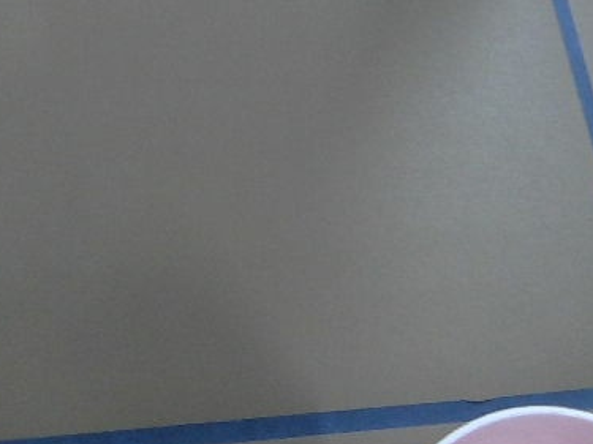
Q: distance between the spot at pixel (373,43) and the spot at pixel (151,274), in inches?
They're about 7.0 in apart.

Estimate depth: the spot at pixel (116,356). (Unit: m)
It's 0.335 m away.

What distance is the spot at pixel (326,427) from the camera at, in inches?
The camera is 12.9 in from the spot at pixel (326,427).

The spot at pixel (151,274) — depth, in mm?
The spot at pixel (151,274) sits about 350 mm away.

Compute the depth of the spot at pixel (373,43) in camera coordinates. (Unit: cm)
I'd say 40.8 cm.

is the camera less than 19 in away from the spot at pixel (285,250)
yes

